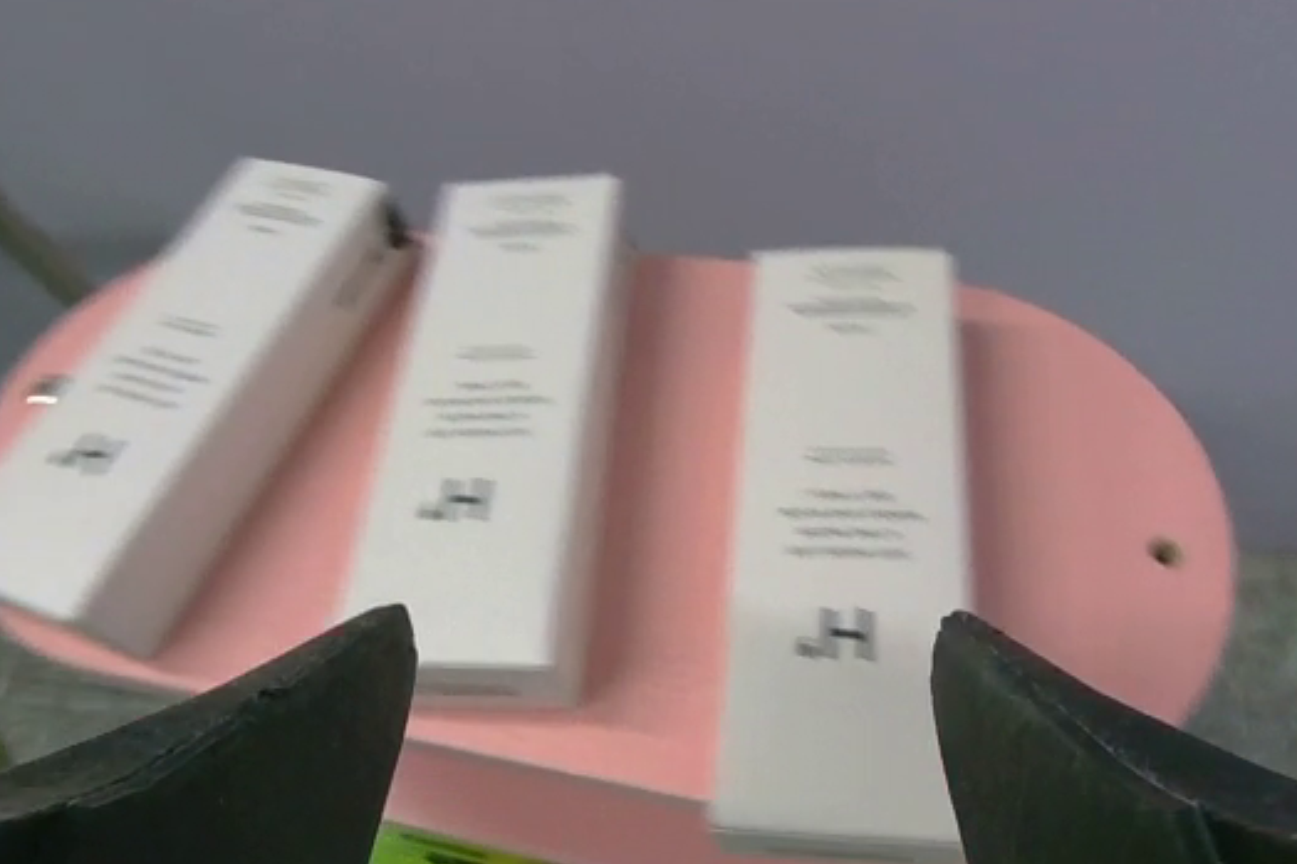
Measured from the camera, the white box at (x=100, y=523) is twenty-six centimetres away.
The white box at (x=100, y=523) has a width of six centimetres.
